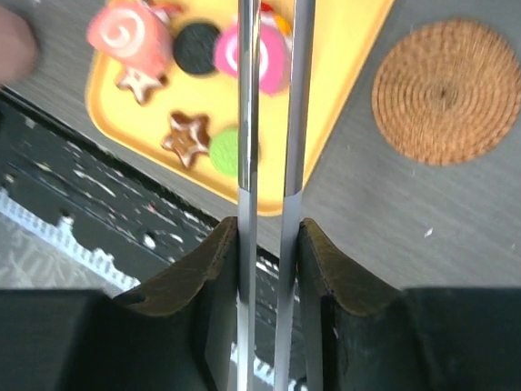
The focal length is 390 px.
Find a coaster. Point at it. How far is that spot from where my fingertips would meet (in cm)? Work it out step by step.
Where the fingertips would meet: pixel (266, 225), depth ≈ 14.9 cm
Coaster: pixel (448, 77), depth ≈ 29.3 cm
Forward = object depth - fingertip depth = 29.3 - 14.9 = 14.4 cm
Right of the fingertips ≈ 13.4 cm
Down from the fingertips ≈ -9.3 cm
Distance = sqrt(forward^2 + right^2 + down^2) = sqrt(14.4^2 + 13.4^2 + (-9.3)^2) = 21.8 cm
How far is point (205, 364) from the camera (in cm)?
7.5
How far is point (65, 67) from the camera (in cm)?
38.3
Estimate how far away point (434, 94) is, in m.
0.299
